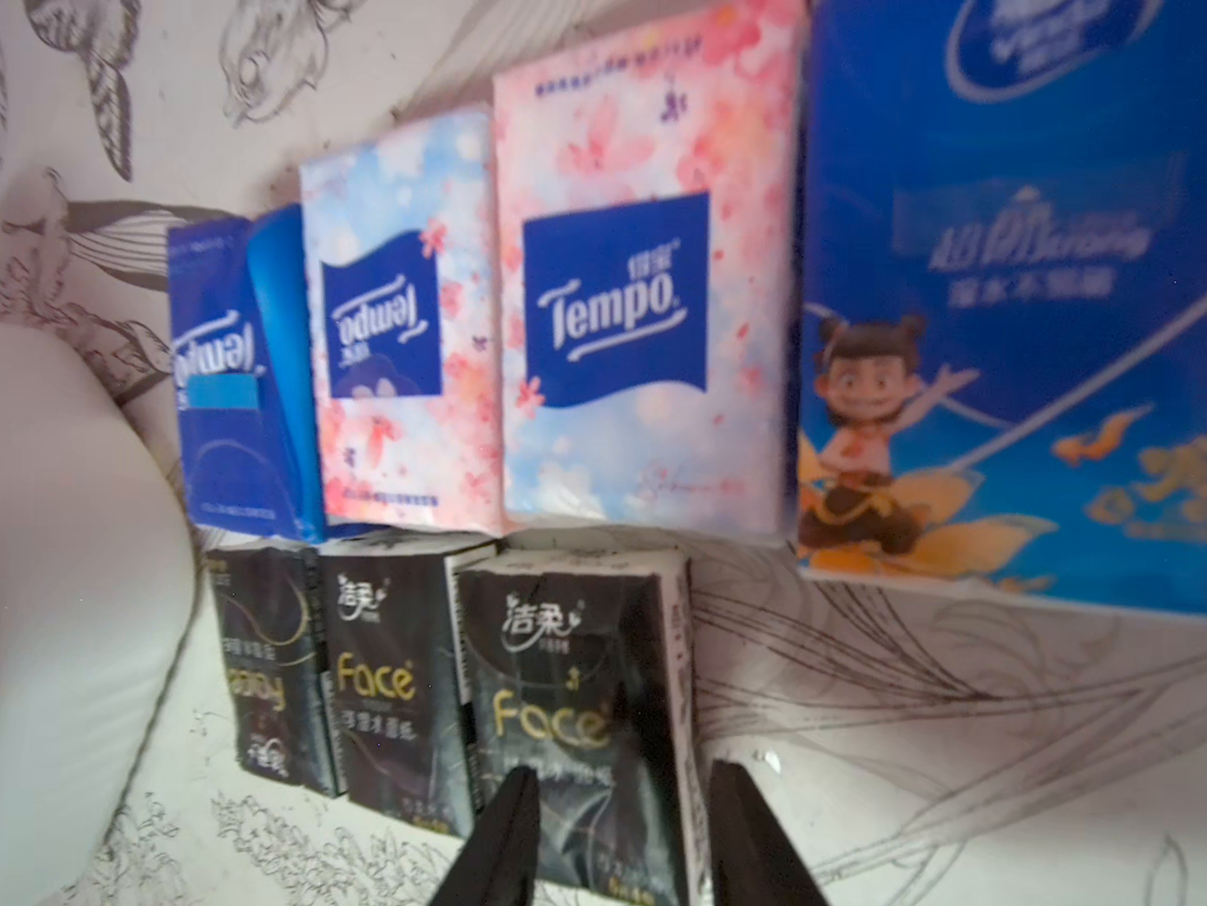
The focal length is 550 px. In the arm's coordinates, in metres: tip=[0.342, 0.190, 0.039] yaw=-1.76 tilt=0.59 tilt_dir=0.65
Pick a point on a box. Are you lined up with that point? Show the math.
Box: at (575, 624)
Spot straight below the gripper: (646, 775)
Error right in the picture: about -0.016 m
Error up in the picture: about 0.024 m
Picture right, in the arm's axes = (cos(yaw), sin(yaw)) = (cos(-1.76), sin(-1.76)) = (-0.188, -0.982)
Picture up, in the arm's axes = (-sin(yaw), cos(yaw)) = (0.982, -0.188)
Move = error right * picture right + error up * picture up = -0.016 * (-0.188, -0.982) + 0.024 * (0.982, -0.188) = (0.027, 0.011) m
Goal = tip + move = (0.342, 0.190) + (0.027, 0.011) = (0.369, 0.201) m
Length of the move = sqrt(0.027^2 + 0.011^2) = 0.029 m
Lined up (within 0.02 m)? 0.029 >= 0.02, so no
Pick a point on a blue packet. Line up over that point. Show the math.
Blue packet: at (1067, 162)
Spot straight below the gripper: (646, 775)
Error right in the picture: about 0.055 m
Error up in the picture: about 0.087 m
Picture right, in the arm's axes = (cos(yaw), sin(yaw)) = (cos(-1.76), sin(-1.76)) = (-0.188, -0.982)
Picture up, in the arm's axes = (-sin(yaw), cos(yaw)) = (0.982, -0.188)
Move = error right * picture right + error up * picture up = 0.055 * (-0.188, -0.982) + 0.087 * (0.982, -0.188) = (0.075, -0.070) m
Goal = tip + move = (0.342, 0.190) + (0.075, -0.070) = (0.417, 0.120) m
Length of the move = sqrt(0.075^2 + (-0.070)^2) = 0.103 m
Already lined up (within 0.02 m)? 0.103 >= 0.02, so no
